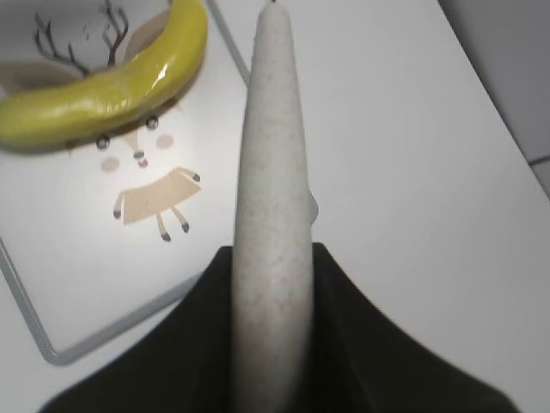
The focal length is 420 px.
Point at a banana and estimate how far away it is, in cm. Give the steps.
Pixel: (96, 105)
Opposite edges: (6, 147), (207, 29)
Size in the image = sqrt((207 - 6)**2 + (147 - 29)**2) = 233 px
Actual size ~ 16.8 cm
Distance = focal length * actual size / size in the image = 420 * 16.8 / 233 = 30.3 cm
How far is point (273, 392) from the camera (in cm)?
8.5
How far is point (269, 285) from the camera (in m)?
0.090
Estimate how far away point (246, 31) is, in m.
0.358
